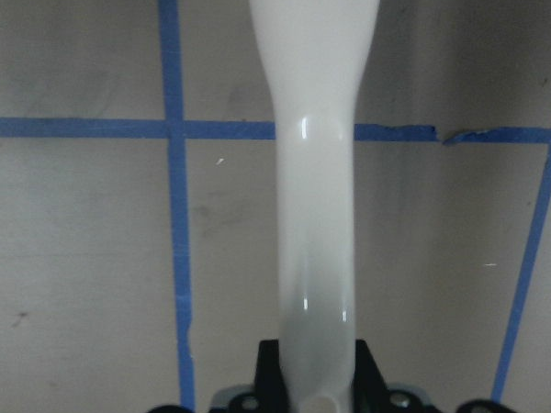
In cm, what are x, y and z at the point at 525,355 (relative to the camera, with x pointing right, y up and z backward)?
(19.3, -11.5, -32.1)

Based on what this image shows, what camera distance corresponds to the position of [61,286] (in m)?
0.250

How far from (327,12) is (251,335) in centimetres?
21.8

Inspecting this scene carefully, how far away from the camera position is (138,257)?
0.251 m

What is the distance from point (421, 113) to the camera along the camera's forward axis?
248 mm

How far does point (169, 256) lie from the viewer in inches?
9.99

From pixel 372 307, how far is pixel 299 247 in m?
0.188

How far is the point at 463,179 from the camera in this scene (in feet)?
0.873

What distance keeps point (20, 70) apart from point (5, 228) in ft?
0.280

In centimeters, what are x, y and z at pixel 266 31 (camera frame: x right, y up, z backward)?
(-0.2, 4.7, -11.4)

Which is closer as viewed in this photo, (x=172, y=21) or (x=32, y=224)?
(x=172, y=21)

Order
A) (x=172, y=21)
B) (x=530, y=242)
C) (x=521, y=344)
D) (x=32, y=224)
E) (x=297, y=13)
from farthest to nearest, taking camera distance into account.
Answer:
(x=521, y=344) > (x=530, y=242) > (x=32, y=224) > (x=172, y=21) > (x=297, y=13)

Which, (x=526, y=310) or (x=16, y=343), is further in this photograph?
(x=526, y=310)

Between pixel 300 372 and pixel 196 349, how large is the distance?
0.558 feet

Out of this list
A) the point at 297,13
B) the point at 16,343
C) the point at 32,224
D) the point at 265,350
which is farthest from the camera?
the point at 16,343

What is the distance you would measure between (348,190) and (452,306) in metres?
0.218

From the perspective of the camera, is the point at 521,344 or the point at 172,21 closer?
the point at 172,21

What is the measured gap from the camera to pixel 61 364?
266mm

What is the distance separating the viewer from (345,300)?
0.121 metres

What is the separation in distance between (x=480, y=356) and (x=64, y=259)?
29.5cm

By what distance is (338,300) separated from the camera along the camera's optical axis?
120 millimetres

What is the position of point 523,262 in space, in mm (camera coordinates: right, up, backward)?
(174, -40, -293)

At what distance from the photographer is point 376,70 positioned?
0.777ft
